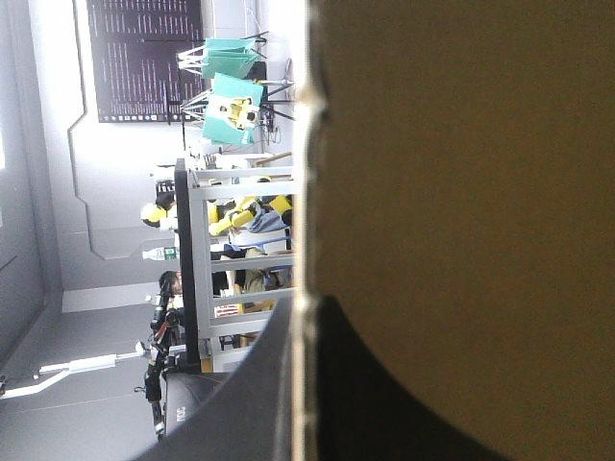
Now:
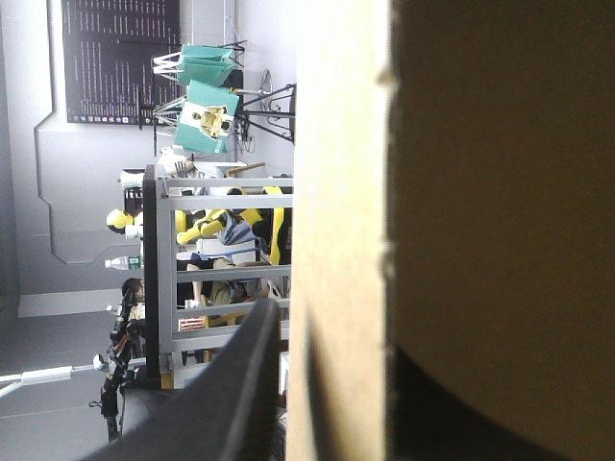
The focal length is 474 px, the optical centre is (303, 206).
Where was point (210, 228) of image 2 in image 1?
[241, 218]
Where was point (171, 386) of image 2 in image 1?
[211, 370]
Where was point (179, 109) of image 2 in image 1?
[205, 102]
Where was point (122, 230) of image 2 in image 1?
[157, 224]
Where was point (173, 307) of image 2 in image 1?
[209, 295]
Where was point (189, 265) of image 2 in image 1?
[222, 256]
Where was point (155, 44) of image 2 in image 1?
[178, 41]
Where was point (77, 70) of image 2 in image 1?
[105, 71]
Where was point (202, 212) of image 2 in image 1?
[232, 203]
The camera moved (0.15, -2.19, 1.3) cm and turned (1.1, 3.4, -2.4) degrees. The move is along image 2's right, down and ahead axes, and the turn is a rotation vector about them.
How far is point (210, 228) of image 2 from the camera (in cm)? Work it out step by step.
In image 1: (241, 218)
Lens distortion: small
Without the rotation = (241, 218) rotated by (-1.1, -3.4, 2.4) degrees = (211, 224)
Shift in y = 224 − 228 = -4 px, too small to triangulate
Estimated depth ≈ 333.1 cm
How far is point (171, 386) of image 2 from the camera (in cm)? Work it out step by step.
In image 1: (211, 370)
Lens distortion: small
Without the rotation = (211, 370) rotated by (-1.1, -3.4, 2.4) degrees = (174, 378)
Shift in y = 378 − 386 = -8 px, too small to triangulate
Estimated depth ≈ 191.8 cm
